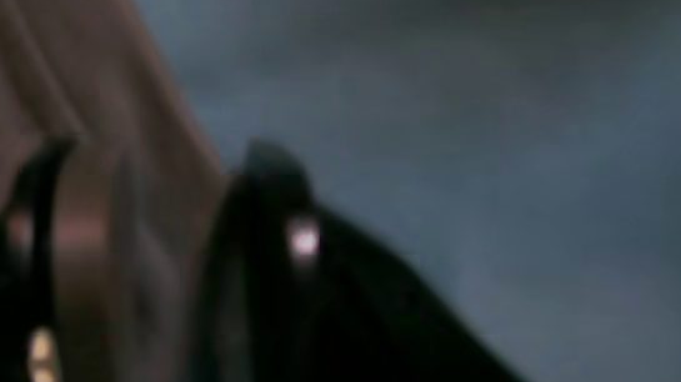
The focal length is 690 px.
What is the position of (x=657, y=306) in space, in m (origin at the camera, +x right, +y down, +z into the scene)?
(0.045, 0.017, 0.112)

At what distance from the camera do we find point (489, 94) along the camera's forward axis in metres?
0.111

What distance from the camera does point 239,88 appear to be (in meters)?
0.109

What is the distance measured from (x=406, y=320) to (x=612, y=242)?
0.049m

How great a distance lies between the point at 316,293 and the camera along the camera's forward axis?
0.081 m

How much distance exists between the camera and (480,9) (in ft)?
0.364

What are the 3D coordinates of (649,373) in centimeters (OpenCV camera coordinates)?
(4.4, 2.7, 11.2)

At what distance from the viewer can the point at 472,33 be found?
0.363 ft

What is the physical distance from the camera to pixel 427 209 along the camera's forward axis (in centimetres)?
11.1

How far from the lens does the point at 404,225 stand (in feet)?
0.363

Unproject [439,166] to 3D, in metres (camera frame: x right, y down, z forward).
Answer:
(0.014, -0.004, 0.111)

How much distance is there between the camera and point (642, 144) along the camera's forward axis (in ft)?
0.367

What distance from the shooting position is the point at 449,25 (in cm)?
11.1

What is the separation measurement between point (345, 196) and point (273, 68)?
0.92 inches
